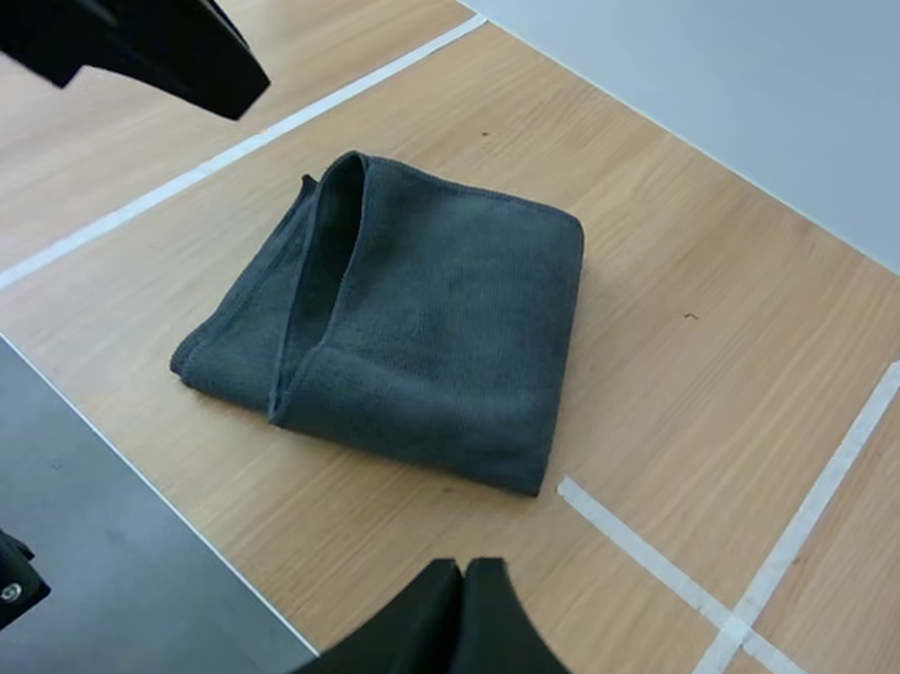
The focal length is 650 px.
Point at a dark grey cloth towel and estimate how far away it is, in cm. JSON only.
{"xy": [396, 323], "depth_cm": 35.5}
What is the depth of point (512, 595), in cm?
10.0
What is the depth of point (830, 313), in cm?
45.1
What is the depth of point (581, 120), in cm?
51.9
